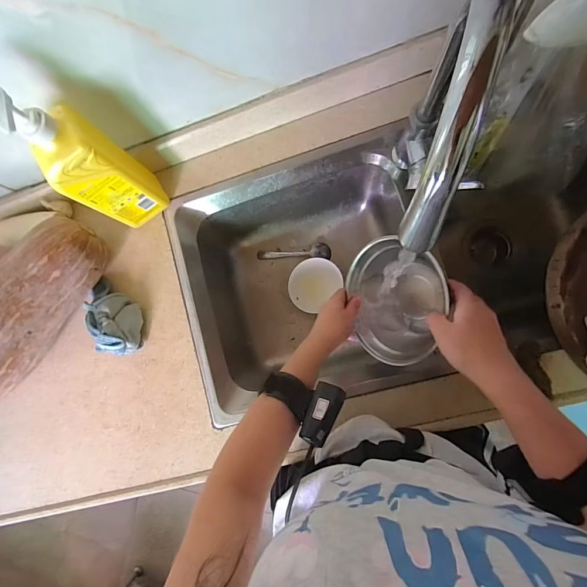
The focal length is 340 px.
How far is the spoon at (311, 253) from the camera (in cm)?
75.9
